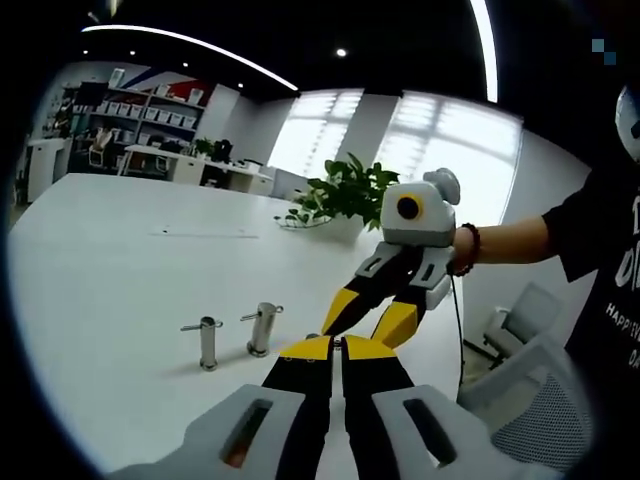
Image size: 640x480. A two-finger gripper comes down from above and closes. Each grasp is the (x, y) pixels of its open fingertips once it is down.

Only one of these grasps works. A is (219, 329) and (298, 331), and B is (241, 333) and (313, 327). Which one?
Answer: A

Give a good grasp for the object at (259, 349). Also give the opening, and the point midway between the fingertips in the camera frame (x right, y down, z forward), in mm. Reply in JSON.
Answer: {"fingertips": [[233, 339], [283, 320]], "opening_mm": 71, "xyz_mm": [-76, 91, 202]}

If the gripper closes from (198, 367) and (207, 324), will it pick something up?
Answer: Yes

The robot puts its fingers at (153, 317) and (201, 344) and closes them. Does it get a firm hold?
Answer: No

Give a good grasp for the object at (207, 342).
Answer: [[172, 359], [225, 329]]

